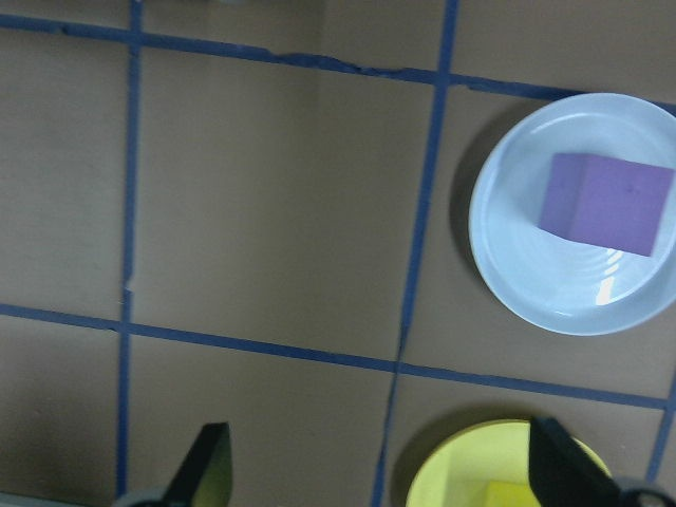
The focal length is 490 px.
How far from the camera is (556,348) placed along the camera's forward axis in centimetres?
41.8

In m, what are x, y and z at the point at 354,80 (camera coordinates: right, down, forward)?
(0.009, -0.135, 0.383)

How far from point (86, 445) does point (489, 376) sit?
0.382m

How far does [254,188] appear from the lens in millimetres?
405

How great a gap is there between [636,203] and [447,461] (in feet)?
0.865

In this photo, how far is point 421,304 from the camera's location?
16.42 inches

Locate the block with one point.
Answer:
[517,494]

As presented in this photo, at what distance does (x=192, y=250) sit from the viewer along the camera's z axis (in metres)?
0.419

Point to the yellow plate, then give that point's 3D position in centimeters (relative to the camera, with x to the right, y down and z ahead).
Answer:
[449,469], at (9.5, 19.3, 43.3)

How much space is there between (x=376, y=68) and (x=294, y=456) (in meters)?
0.348

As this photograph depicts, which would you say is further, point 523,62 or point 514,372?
point 514,372

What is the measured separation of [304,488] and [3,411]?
0.970 feet

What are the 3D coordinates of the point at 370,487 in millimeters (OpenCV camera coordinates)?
(26, 218, 454)

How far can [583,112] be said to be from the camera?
0.373 meters

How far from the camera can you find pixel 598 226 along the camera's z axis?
0.330m

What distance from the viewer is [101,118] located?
0.400m

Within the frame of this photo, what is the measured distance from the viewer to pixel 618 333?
413 millimetres

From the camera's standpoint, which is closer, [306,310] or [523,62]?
[523,62]
